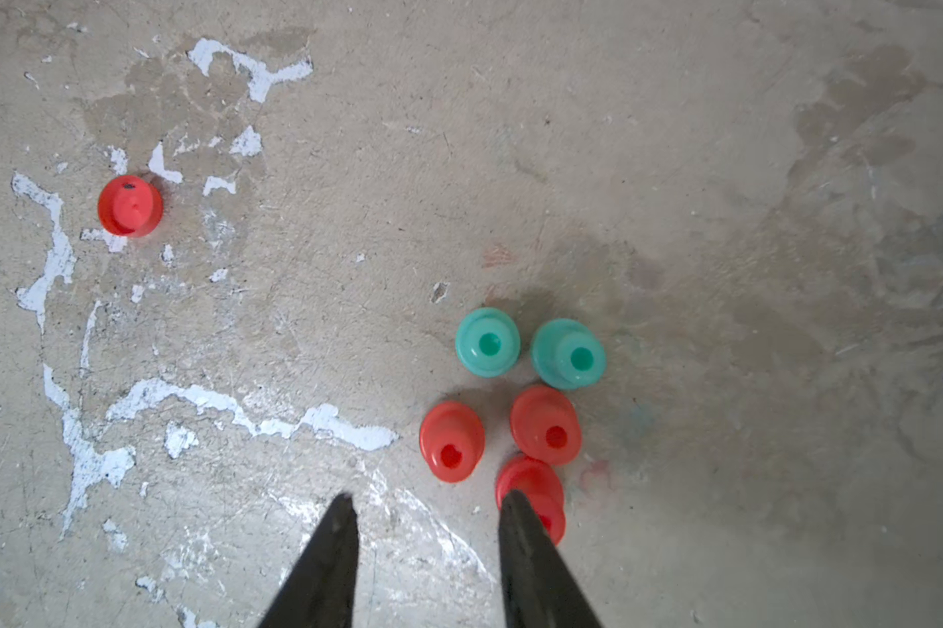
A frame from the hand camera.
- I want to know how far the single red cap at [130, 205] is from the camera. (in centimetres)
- 21 centimetres
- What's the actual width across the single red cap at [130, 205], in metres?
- 0.03 metres
